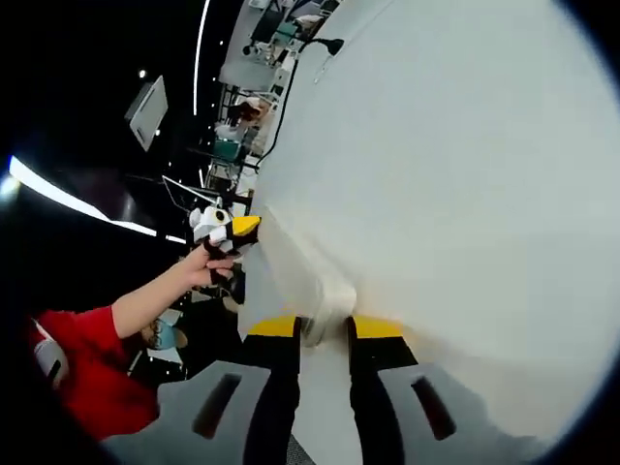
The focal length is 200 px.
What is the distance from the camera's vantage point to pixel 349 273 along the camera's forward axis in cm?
13.9

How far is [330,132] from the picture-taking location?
0.215m

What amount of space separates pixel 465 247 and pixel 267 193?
436 millimetres

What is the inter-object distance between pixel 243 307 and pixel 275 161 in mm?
398

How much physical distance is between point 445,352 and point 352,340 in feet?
0.146

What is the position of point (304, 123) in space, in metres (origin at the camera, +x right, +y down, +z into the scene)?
(-0.028, -0.175, 0.321)

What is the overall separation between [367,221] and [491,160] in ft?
0.286

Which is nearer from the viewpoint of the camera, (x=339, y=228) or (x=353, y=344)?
(x=353, y=344)

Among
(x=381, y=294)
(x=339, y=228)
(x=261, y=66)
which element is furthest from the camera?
(x=261, y=66)

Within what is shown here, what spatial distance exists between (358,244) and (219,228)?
25.2 cm

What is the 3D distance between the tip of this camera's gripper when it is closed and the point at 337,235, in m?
0.058

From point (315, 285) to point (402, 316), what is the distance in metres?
0.054

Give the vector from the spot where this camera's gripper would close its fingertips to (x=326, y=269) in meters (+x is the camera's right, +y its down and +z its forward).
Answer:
(-0.007, -0.026, 0.006)

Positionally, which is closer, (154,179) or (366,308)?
(366,308)

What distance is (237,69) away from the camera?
158.19 inches

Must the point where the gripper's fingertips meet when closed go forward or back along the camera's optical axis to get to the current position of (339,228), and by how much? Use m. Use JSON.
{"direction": "forward", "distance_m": 0.035}

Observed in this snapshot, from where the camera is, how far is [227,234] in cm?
29.5

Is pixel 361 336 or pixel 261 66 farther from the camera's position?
pixel 261 66

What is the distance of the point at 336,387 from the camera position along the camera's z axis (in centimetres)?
11.7

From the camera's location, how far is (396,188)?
0.116 metres

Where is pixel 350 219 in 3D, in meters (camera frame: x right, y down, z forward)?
(0.022, -0.004, 0.152)

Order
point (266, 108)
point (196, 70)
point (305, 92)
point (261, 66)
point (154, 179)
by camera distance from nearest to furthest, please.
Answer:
point (305, 92)
point (154, 179)
point (266, 108)
point (196, 70)
point (261, 66)

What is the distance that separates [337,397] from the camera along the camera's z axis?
11.3 centimetres

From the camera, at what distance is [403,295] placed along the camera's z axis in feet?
0.314

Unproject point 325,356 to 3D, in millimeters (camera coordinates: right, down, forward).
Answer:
(4, 105, 140)

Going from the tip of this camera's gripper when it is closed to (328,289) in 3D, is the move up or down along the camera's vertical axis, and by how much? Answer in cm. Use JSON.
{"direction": "up", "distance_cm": 1.9}

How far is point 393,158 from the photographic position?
12.1 cm
